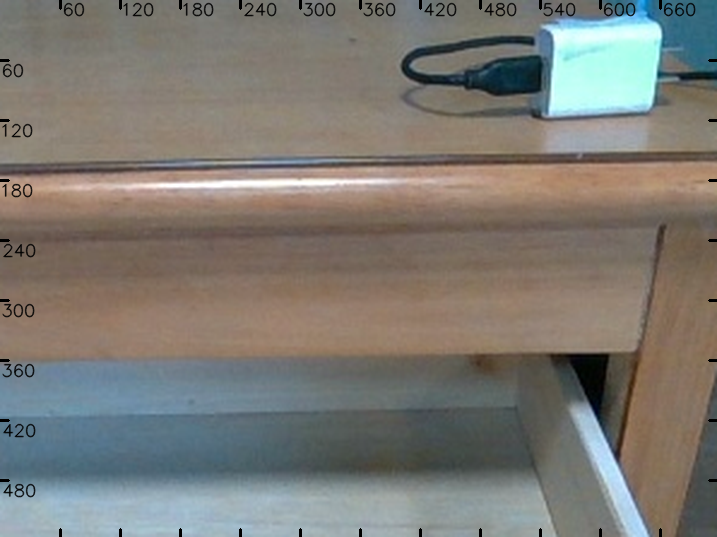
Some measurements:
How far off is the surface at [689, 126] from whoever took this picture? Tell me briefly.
It's about 423 millimetres away.
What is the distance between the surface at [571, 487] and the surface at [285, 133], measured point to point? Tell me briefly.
I'd say 213 millimetres.
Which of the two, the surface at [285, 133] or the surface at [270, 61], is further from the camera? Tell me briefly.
That would be the surface at [270, 61].
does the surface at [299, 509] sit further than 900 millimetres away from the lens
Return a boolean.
False
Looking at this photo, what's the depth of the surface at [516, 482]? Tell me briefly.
515 millimetres from the camera.
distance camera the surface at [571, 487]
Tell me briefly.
I'd say 454 millimetres.
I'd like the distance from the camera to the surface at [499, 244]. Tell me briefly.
402 millimetres or so.
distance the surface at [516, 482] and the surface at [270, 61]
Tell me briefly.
~263 millimetres
